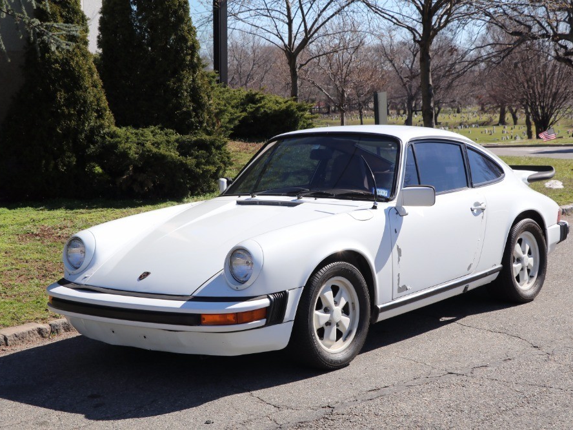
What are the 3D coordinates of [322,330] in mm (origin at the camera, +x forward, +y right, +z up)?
(4432, 230, -740)

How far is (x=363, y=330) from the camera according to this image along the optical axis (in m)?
4.54

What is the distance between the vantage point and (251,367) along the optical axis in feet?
14.7

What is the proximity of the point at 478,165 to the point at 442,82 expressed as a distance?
170ft

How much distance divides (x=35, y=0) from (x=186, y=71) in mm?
2671

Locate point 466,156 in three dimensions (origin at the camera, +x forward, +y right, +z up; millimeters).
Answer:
(5797, 1513, 492)

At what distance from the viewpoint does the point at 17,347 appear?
5216 mm

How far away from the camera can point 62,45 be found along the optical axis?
28.6ft

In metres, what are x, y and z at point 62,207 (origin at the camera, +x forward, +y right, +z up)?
(9.86, -3.19, 0.11)

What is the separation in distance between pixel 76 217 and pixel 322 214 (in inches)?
212

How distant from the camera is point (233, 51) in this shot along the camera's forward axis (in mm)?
67731

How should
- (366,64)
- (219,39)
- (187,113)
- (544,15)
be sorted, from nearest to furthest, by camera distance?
(187,113)
(219,39)
(544,15)
(366,64)

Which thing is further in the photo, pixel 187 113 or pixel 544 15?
pixel 544 15

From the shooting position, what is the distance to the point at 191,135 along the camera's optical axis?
10.8 m

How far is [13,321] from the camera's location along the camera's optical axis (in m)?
5.53

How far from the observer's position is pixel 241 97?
56.8 feet

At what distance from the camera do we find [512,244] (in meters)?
5.81

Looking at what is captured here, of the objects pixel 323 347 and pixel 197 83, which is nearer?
pixel 323 347

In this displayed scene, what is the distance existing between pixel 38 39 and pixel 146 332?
20.6ft

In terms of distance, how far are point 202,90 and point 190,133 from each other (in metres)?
0.81

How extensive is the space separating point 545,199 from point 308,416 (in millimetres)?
3707

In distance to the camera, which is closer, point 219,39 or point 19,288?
point 19,288

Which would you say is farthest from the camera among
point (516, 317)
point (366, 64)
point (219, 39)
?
point (366, 64)
